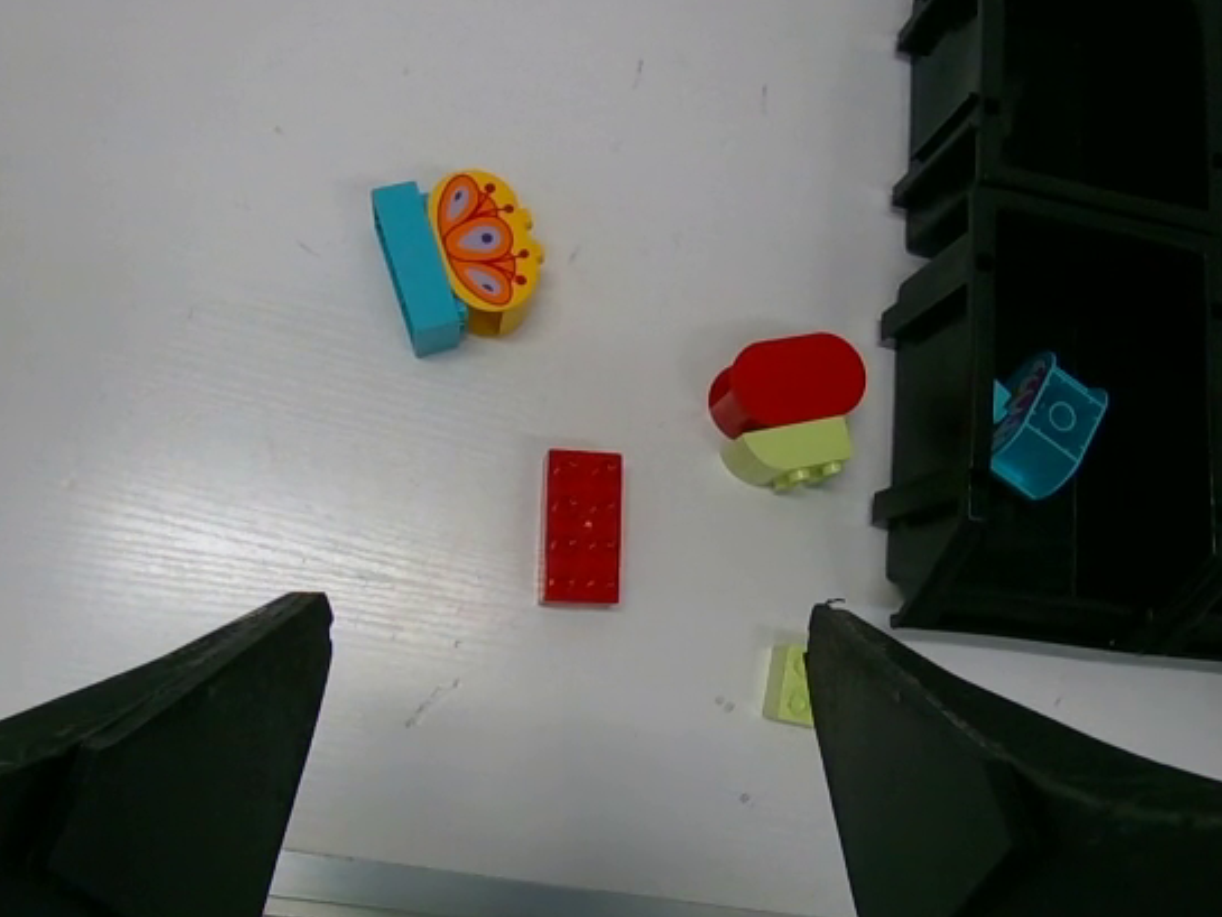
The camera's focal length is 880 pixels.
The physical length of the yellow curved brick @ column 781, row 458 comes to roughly 5cm.
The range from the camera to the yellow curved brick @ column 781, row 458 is 37cm.
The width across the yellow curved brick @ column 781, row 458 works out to 3cm.
